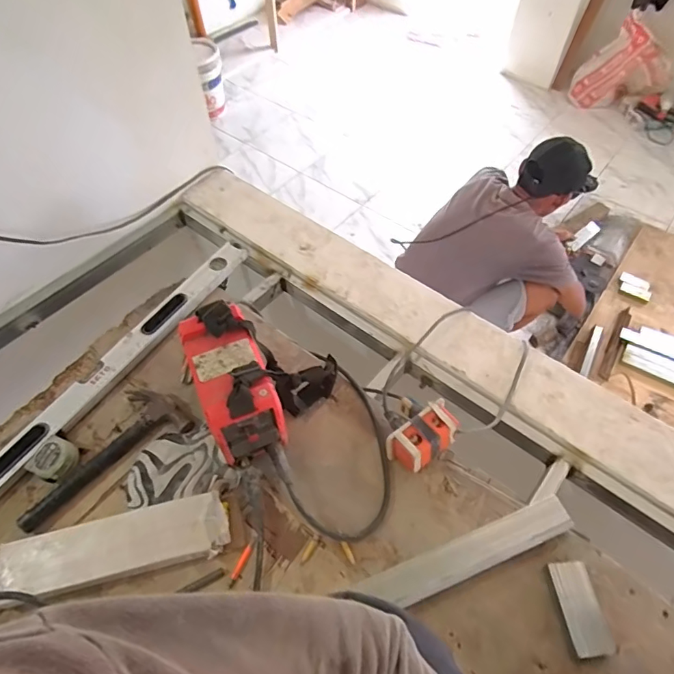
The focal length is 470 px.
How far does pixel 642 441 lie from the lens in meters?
0.777

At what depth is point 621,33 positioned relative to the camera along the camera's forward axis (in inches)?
87.25

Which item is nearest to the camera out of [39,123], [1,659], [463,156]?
[1,659]

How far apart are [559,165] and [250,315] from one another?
0.951 metres

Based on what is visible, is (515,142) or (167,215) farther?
(515,142)

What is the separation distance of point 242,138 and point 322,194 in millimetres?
676

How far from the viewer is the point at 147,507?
0.701 meters

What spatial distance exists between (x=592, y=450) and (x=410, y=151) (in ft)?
6.354

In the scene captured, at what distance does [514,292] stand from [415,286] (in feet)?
1.703

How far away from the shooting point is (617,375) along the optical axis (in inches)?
63.14

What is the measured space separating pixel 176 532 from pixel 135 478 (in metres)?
0.133

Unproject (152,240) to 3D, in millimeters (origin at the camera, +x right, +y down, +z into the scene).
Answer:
(-447, -234, 1130)

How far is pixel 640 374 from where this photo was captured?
160.1cm

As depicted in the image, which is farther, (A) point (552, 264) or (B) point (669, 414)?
(B) point (669, 414)

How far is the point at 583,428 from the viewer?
796mm

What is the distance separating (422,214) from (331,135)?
72.0 cm

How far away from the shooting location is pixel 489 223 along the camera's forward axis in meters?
1.312

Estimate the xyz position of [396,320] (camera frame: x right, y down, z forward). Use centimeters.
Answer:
(11.7, -3.2, 92.4)

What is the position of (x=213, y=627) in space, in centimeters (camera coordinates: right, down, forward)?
(-5.5, 13.1, 21.0)

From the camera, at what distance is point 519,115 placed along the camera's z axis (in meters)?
2.505

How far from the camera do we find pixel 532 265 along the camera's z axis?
1313mm

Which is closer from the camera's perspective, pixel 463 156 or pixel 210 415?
pixel 210 415

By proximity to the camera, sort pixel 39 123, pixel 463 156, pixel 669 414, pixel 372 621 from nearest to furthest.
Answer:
1. pixel 372 621
2. pixel 39 123
3. pixel 669 414
4. pixel 463 156
